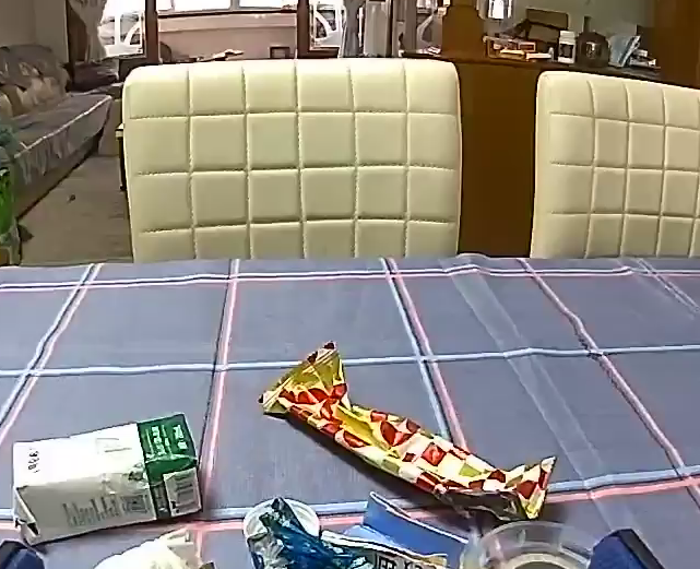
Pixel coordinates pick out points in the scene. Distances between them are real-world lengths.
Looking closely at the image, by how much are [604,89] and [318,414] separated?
2.100 feet

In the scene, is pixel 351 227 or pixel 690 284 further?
pixel 351 227

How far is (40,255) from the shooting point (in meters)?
2.809

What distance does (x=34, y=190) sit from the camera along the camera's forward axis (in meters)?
3.404

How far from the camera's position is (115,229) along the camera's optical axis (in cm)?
310.0

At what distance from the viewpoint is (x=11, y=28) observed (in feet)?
16.087

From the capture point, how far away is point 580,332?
22.65 inches

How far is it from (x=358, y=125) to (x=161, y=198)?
244 mm

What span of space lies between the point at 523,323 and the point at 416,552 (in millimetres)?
312

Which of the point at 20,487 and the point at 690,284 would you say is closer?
the point at 20,487

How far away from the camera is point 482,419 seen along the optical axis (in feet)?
1.485

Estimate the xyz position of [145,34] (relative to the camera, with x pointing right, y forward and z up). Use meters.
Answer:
(-1.691, 5.235, 2.152)

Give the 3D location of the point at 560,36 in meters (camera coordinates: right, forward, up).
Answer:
(0.730, 2.138, 0.867)

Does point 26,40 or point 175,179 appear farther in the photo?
point 26,40

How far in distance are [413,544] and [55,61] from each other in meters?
6.096

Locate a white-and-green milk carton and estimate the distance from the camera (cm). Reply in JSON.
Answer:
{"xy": [105, 478], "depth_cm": 32.5}

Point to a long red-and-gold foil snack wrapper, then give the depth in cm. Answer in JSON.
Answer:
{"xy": [408, 450], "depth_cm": 40.2}

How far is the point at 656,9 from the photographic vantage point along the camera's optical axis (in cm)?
209.7

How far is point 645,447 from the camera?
42.2 centimetres
